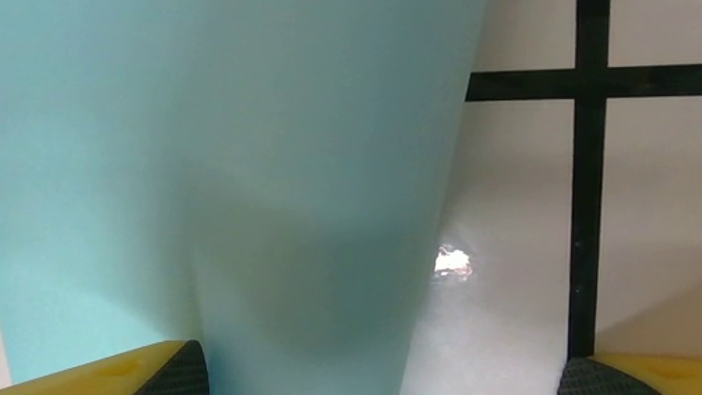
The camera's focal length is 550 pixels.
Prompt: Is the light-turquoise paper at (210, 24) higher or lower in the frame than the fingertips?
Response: higher

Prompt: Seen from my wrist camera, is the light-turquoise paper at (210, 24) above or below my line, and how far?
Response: 0.056 m up

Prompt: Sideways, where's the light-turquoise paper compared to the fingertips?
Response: 0.025 m to the left

